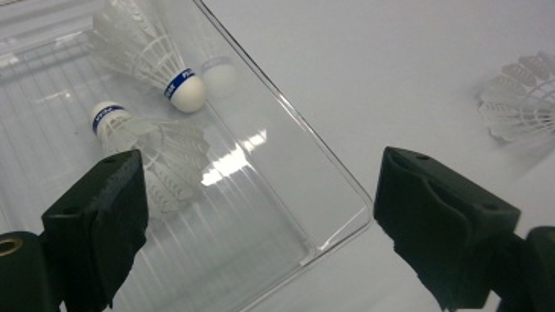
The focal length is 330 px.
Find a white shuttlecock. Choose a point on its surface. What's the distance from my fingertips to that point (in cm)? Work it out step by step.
Where the fingertips would meet: pixel (253, 168), depth ≈ 10.8 cm
White shuttlecock: pixel (519, 110), depth ≈ 27.4 cm
Ahead = object depth − fingertip depth = 27.4 − 10.8 = 16.6 cm
Right of the fingertips ≈ 23.0 cm
Down from the fingertips ≈ -5.6 cm
Total distance = √(ahead² + right² + down²) = √(16.6² + 23.0² + (-5.6)²) = 28.9 cm
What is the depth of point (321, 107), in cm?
26.1
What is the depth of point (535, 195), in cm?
24.5
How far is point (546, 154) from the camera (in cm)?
26.4
